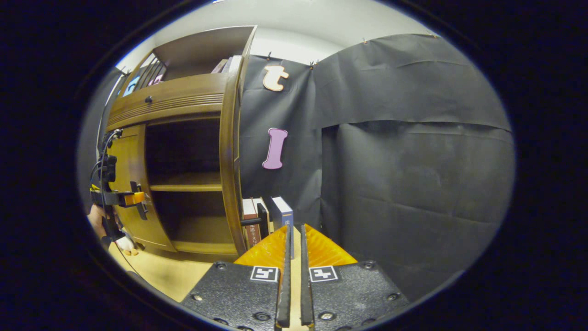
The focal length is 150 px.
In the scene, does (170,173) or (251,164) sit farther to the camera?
(251,164)

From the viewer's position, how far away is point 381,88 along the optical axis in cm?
51.4

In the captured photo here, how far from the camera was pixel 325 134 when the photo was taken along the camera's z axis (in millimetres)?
1070

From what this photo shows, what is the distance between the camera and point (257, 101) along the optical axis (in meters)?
0.941

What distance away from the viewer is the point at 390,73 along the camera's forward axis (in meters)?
0.444

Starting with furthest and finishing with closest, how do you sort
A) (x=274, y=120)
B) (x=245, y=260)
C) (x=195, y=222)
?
(x=274, y=120), (x=195, y=222), (x=245, y=260)

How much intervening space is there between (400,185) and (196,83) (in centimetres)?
85.3

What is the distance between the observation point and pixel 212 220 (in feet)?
2.105

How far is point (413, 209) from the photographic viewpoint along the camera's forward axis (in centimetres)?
45.4

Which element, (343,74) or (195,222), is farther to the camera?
(343,74)

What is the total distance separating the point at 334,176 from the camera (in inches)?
38.60

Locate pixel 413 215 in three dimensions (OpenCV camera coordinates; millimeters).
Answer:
(503, 224, 449)

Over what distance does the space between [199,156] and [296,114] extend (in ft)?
2.645

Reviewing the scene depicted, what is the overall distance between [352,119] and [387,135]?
0.234 metres

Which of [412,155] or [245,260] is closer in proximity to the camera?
[245,260]

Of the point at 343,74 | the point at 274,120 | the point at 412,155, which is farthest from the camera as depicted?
the point at 274,120

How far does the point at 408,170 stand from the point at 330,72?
2.941 ft

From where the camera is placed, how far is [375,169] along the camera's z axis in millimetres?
624

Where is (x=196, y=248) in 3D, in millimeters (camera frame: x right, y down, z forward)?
(-388, 354, 406)

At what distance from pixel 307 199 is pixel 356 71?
111.9 cm

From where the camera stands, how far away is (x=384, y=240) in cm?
56.1

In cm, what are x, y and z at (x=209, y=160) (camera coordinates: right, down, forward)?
(-40.7, -4.7, 62.1)

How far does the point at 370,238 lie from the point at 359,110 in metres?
0.773
